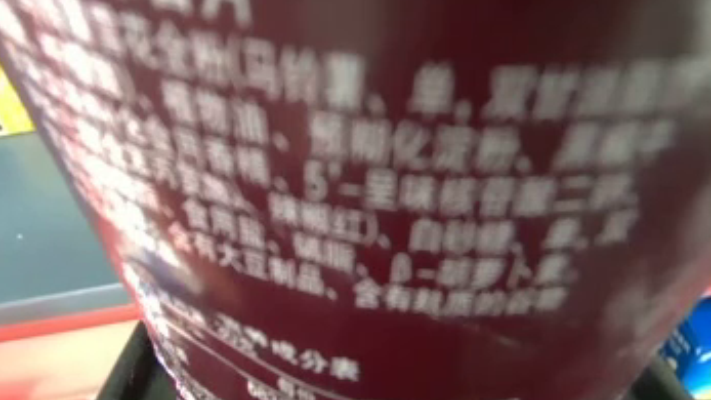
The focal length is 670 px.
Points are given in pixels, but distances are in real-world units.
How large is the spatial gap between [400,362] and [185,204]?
0.065 feet

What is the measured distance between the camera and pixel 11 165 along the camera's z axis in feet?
0.979

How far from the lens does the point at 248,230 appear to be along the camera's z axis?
4.2 cm

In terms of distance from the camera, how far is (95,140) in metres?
0.042

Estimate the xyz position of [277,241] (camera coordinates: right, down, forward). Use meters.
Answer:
(-0.005, 0.003, 0.042)

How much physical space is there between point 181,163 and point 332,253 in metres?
0.011

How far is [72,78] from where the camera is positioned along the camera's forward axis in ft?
0.127

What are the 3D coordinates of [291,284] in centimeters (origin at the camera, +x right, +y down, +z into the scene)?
(-0.4, 0.6, 4.5)

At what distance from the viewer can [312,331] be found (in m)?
0.048

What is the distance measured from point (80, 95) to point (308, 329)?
0.072ft

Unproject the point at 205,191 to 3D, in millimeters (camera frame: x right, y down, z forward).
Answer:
(-9, 0, 41)

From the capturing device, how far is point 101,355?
0.247 m

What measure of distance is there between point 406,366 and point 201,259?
1.7 centimetres

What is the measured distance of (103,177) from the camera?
4.4 centimetres

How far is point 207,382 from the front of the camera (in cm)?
5.8

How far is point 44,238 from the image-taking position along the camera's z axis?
0.874ft
